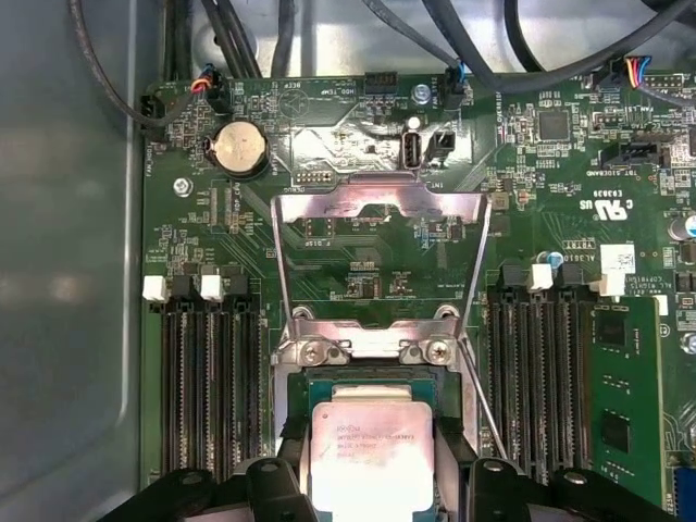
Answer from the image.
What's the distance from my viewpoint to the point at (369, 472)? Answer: 15.2 centimeters
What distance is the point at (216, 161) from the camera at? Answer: 16.5 centimeters
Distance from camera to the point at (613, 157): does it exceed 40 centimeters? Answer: no
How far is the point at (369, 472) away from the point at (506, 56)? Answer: 17.6 centimeters
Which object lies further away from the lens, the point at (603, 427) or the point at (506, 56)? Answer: the point at (506, 56)
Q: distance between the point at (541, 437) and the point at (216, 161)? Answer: 16.0 centimeters
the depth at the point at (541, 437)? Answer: 15.9 centimeters
